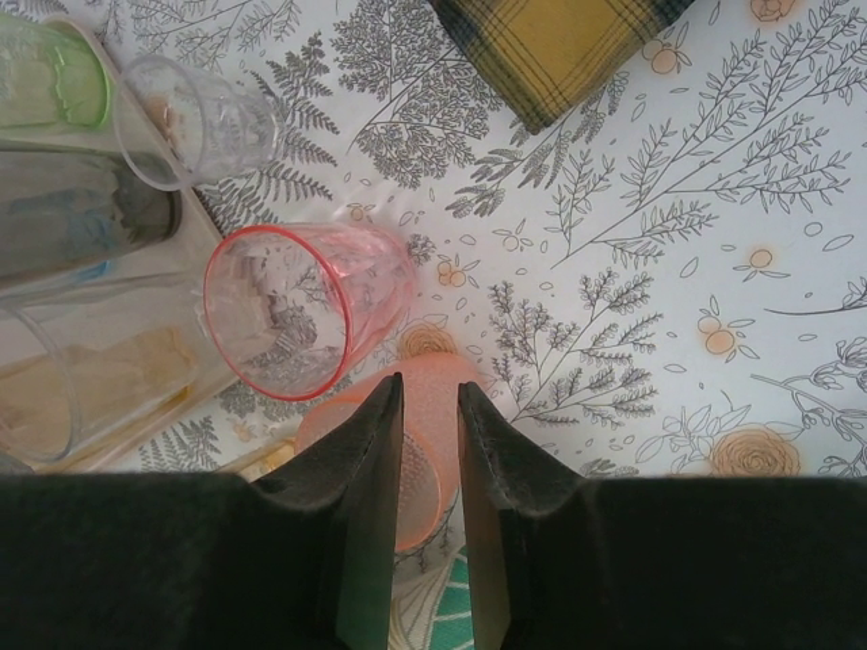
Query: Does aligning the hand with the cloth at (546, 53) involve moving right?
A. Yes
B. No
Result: A
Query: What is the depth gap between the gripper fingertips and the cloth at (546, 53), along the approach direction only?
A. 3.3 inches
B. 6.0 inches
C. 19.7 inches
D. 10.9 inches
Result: B
